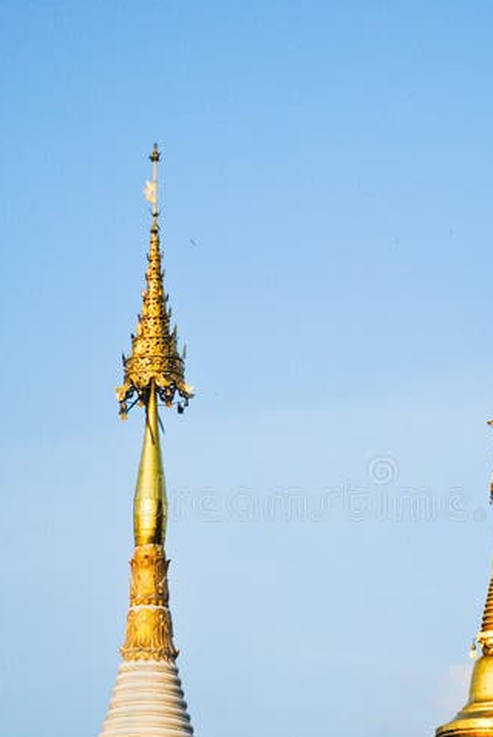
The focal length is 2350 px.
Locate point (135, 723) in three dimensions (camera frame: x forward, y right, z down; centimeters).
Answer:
(3387, -162, 515)

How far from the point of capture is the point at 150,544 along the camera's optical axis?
3521cm

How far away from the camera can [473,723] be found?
138ft

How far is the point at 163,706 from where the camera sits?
112 ft

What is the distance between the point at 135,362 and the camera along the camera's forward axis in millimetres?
36329

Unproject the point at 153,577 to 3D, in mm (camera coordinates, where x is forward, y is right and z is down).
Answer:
(35061, -1389, 3120)

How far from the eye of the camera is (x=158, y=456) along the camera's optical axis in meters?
35.7

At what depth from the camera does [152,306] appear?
1442 inches

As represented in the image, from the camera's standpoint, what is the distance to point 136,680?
34.3m

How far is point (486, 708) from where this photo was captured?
139ft

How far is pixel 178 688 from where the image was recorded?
3447 centimetres
